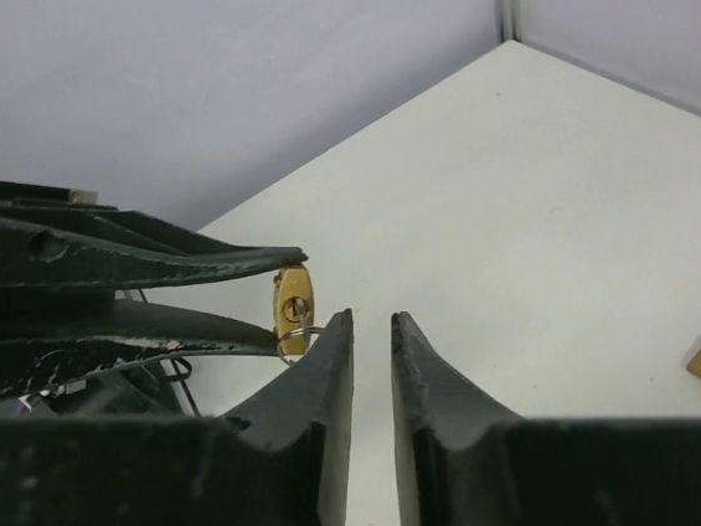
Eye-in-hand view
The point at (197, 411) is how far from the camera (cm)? About 58.2 centimetres
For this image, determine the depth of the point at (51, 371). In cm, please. About 16.0 centimetres
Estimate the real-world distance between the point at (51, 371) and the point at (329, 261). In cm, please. About 51.5 centimetres
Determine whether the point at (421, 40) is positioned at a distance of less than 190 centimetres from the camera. Yep
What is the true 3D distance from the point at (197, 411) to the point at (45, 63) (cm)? About 41.8 centimetres
